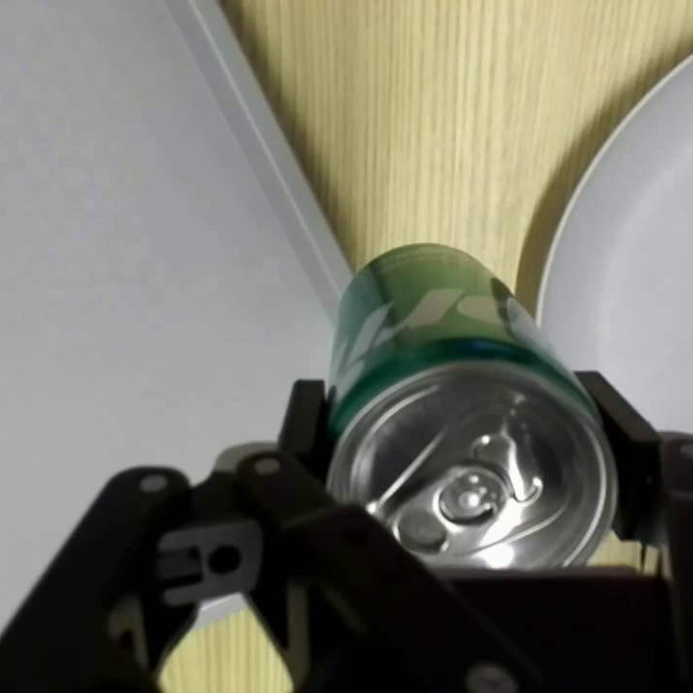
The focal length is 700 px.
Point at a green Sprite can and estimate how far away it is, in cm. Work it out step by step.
Location: (470, 458)
Edge pixels: (330, 404), (595, 408)
Size in pixels = √((595 − 330)² + (408 − 404)²) = 265 px
True size ≈ 5.1 cm
Distance from the camera = focal length × true size / size in pixels = 700 × 5.1 / 265 = 13.5 cm
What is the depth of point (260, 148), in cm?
28.5
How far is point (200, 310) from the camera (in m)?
0.32
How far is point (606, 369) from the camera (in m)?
0.33
